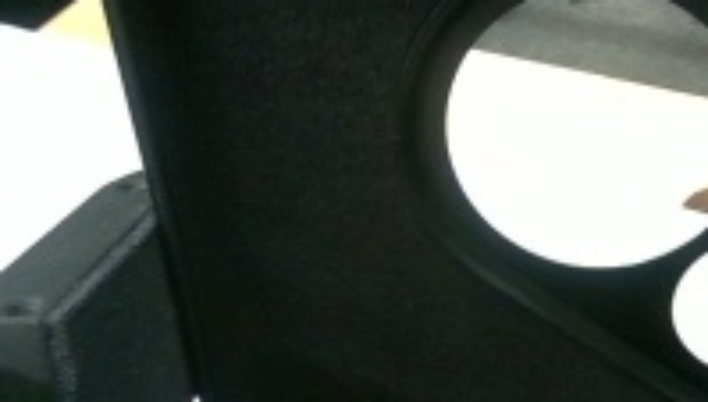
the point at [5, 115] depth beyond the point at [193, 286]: 0.468 metres
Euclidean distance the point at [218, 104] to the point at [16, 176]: 0.465 metres
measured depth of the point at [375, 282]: 0.076 metres
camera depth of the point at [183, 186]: 0.078 metres
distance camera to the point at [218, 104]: 0.074 metres
